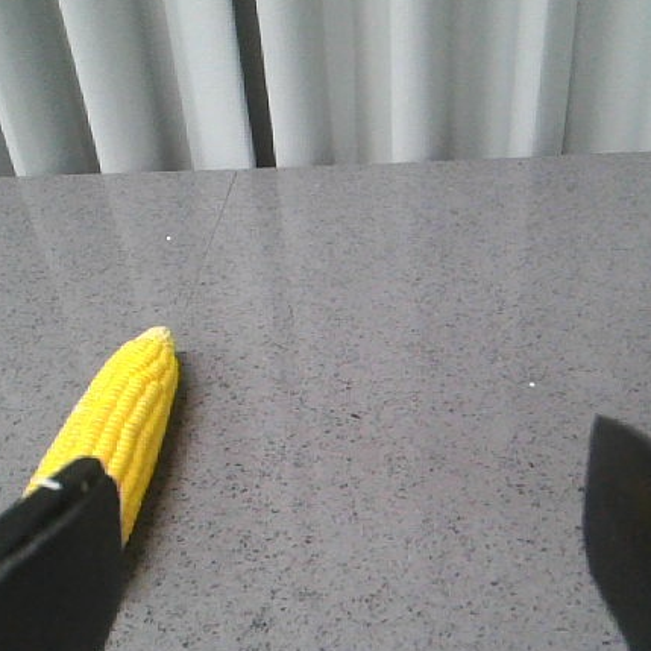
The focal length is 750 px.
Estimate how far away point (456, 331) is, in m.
0.493
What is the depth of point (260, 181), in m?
0.714
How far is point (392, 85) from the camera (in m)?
0.700
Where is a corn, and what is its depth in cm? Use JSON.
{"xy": [116, 424], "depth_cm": 36.9}
